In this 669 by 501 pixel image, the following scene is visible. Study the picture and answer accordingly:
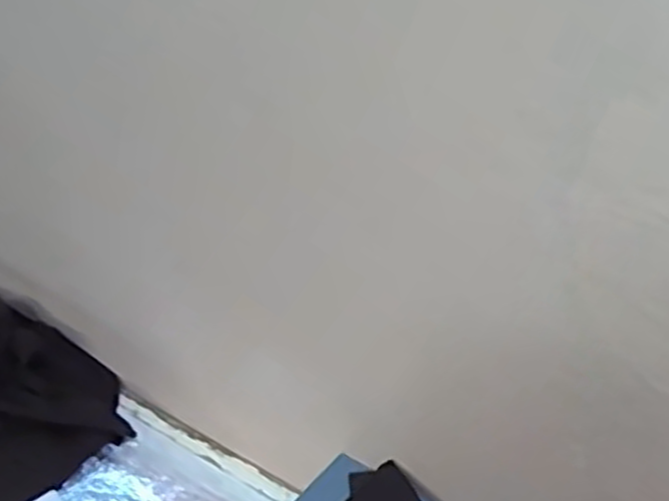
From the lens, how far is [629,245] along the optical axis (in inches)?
19.68

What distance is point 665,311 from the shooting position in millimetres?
506

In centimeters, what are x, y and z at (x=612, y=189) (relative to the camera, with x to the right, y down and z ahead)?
(17.7, -3.8, 48.7)

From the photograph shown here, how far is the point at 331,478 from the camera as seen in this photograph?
86.9 centimetres

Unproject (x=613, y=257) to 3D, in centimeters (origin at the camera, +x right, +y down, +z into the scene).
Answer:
(18.9, 0.4, 51.6)

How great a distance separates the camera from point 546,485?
71.2 centimetres

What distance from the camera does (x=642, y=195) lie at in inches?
18.59

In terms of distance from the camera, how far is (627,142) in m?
0.465

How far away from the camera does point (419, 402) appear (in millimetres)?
784

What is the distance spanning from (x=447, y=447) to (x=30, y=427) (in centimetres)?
56.5

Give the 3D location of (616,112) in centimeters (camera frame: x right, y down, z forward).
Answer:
(16.9, -8.2, 46.4)

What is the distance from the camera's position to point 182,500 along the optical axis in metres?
1.022

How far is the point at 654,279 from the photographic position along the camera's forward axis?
49.8cm
